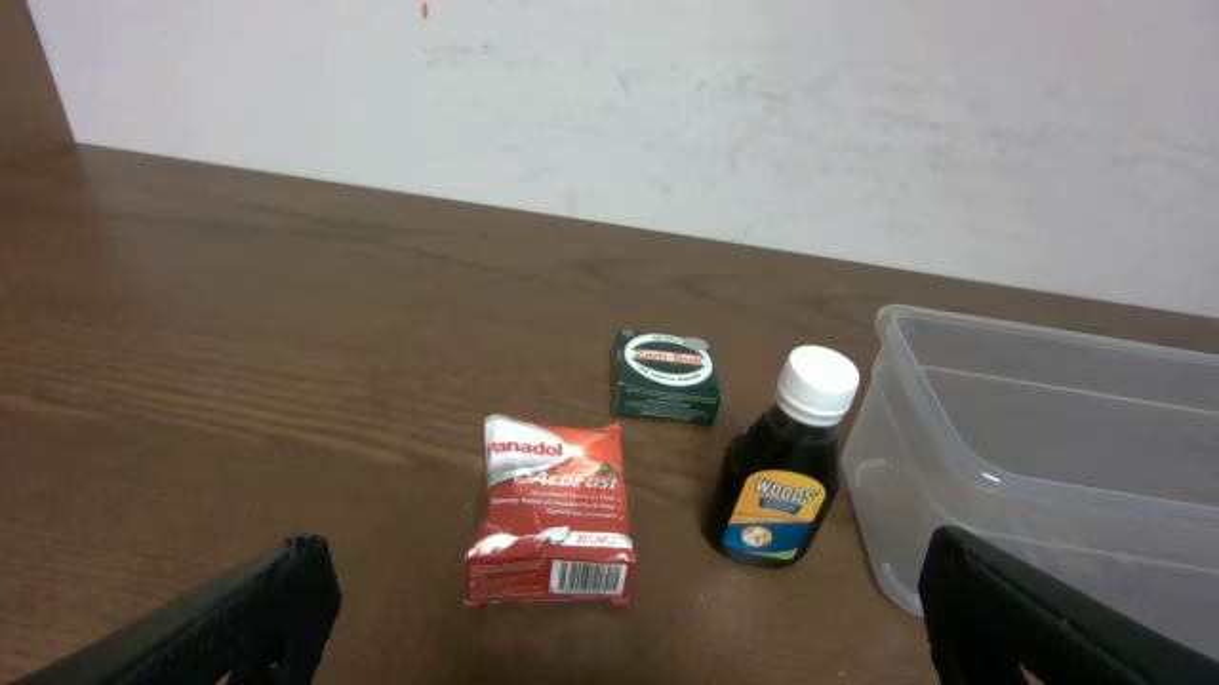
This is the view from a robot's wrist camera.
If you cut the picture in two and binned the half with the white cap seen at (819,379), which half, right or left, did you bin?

Right

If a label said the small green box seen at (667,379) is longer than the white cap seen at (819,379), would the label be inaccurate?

No

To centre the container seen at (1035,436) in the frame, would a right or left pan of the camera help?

Right

